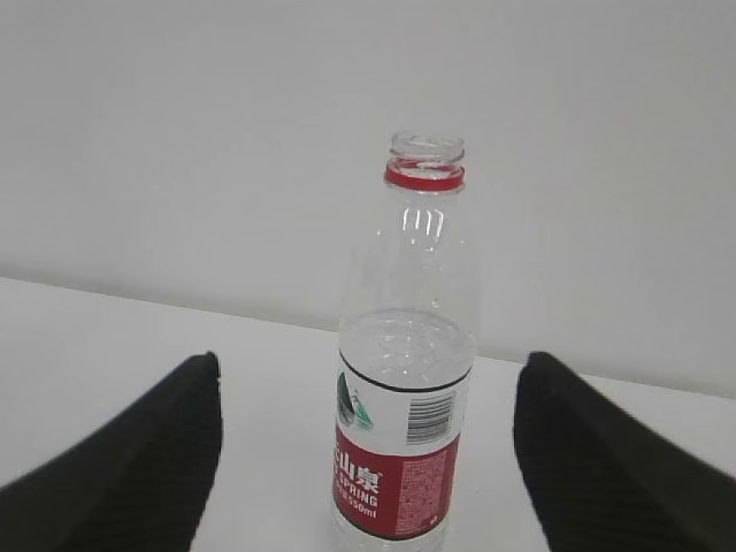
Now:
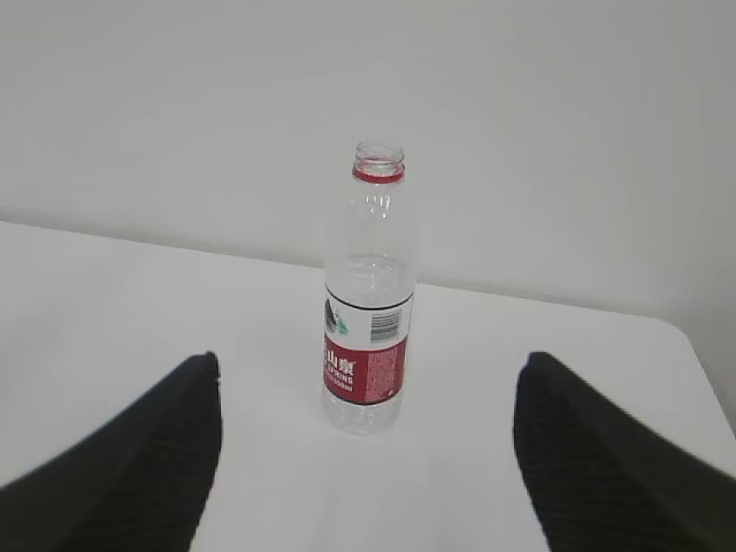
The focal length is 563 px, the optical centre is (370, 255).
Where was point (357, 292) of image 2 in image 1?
[386, 364]
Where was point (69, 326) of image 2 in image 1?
[3, 404]
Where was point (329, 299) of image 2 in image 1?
[344, 374]
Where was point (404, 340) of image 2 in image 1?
[455, 441]
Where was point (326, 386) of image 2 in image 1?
[337, 508]
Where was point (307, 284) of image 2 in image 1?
[318, 355]
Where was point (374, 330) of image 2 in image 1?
[412, 424]
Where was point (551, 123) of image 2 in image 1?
[636, 149]
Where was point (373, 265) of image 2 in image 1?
[412, 321]
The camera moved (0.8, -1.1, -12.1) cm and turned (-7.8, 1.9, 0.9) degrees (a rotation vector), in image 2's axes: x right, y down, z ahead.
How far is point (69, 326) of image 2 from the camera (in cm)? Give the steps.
Match in image 1: (3, 404)
Lens distortion: small
With the camera's turn undone = (3, 404) rotated by (7.8, -1.9, -0.9) degrees = (-12, 333)
Parallax in x = -12 - 69 = -81 px
Pixels from centre = -12 - 370 = -382 px
Depth = (focal length · move right - pixels from centre · move ahead) / parallax = (563 · 0.8 - (-382) · (-12.1)) / (-81) = (450.4 - 4622.2) / (-81) = -4171.8 / (-81) = 51.5 cm
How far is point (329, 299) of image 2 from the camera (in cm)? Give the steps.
Match in image 1: (344, 374)
Lens distortion: small
With the camera's turn undone = (344, 374) rotated by (7.8, -1.9, -0.9) degrees = (327, 296)
Parallax in y = 296 - 299 = -3 px, too small to triangulate
Estimated depth ≈ 37.6 cm
